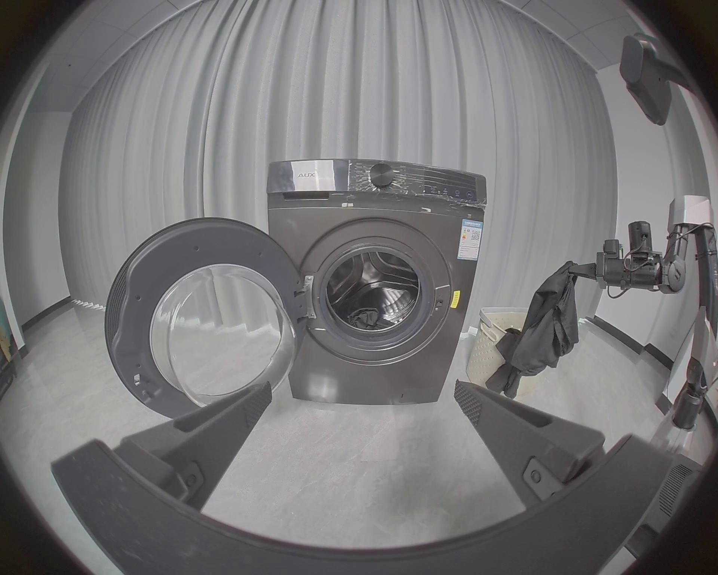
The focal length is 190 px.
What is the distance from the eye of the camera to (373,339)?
0.628 m

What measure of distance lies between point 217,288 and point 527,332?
1.428 metres

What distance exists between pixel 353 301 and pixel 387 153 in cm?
76.0

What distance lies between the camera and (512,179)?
2.931ft

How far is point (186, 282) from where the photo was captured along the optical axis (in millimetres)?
273

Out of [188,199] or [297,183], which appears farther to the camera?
[188,199]

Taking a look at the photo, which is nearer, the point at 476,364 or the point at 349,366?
the point at 349,366

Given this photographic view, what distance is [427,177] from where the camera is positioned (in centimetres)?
44.1

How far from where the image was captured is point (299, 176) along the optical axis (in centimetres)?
44.2

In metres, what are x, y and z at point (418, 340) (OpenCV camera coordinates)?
(0.194, 0.176, 0.603)

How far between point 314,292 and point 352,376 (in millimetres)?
331

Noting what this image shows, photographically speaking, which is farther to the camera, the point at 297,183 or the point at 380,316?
the point at 380,316

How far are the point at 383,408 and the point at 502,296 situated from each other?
1105 millimetres

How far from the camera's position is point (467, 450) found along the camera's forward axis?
500 mm

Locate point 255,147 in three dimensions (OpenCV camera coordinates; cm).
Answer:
(-54.6, -74.0, 82.8)

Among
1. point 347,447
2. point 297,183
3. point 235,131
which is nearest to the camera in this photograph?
point 297,183

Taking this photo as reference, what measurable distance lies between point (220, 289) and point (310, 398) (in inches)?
32.60

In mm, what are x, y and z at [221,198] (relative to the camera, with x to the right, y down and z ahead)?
(-776, -499, 904)

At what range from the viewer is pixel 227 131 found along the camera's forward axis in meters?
0.765

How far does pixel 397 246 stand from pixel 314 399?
0.654m

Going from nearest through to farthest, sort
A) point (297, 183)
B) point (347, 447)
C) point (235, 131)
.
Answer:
1. point (297, 183)
2. point (347, 447)
3. point (235, 131)

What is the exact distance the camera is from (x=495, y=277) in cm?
110.5

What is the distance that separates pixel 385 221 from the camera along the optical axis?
488mm
